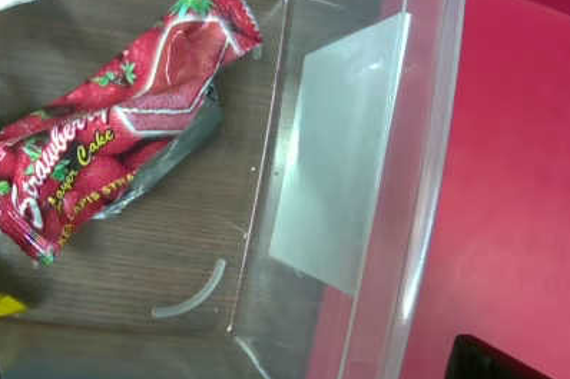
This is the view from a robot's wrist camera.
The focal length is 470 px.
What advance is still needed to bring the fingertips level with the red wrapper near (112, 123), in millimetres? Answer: About 85 millimetres.
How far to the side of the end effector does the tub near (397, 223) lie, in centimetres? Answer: Right by 4.5 centimetres.
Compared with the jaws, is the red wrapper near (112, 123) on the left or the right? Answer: Left.
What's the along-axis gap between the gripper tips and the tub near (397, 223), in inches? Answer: About 1.3 inches.
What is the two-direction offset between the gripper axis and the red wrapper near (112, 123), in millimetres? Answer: Left by 38 millimetres, up by 23 millimetres.
